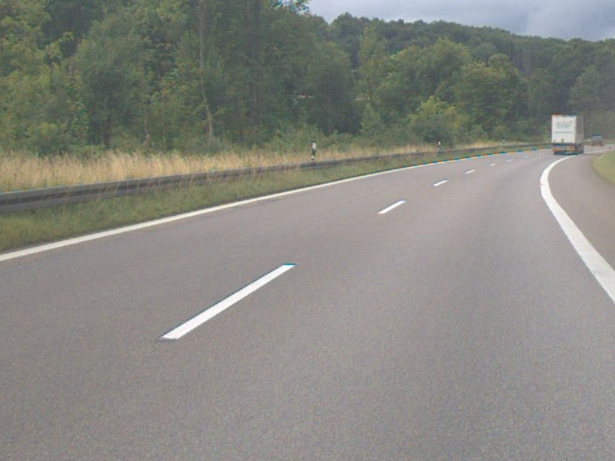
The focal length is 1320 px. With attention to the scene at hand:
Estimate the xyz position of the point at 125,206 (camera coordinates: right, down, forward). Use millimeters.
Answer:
(-3414, -461, 25743)

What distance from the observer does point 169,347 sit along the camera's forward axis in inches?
401

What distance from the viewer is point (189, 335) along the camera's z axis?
10.9 metres

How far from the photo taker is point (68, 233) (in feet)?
70.7

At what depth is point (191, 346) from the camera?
33.4 ft

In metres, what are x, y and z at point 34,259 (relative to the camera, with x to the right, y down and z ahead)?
(-3.50, 0.34, 17.85)

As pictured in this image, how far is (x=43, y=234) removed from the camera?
20635mm

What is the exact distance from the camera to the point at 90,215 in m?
23.7

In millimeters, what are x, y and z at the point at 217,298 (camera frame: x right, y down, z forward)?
(-875, 630, 13333)

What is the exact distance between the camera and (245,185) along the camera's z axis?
119 ft

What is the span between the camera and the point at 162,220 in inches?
1018

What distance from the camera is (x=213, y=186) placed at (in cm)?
3212
